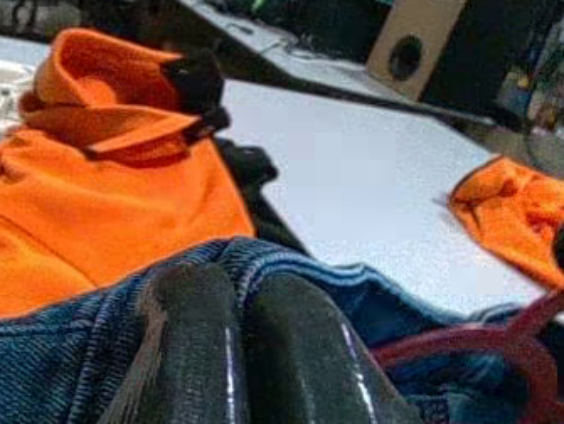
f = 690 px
Question: 1.7 m — is pixel column 519, row 251 closer than that to the camera? Write 1 for yes and 0 for no.
Answer: 1

Question: 0.2 m — is pixel column 46, row 180 closer than that to the camera? Write 1 for yes and 0 for no.
Answer: 0

Question: 1 m — is pixel column 443, row 275 closer than that to the camera? Write 1 for yes and 0 for no.
Answer: 1

Question: 0.07 m — is pixel column 527, row 322 closer than that to the camera? Write 1 for yes and 0 for no.
Answer: 0

Question: 0.14 m — is pixel column 0, row 423 closer than that to the camera? Write 1 for yes and 0 for no.
Answer: 1

Question: 2 m — is pixel column 472, row 180 closer than that to the camera? Write 1 for yes and 0 for no.
Answer: 1

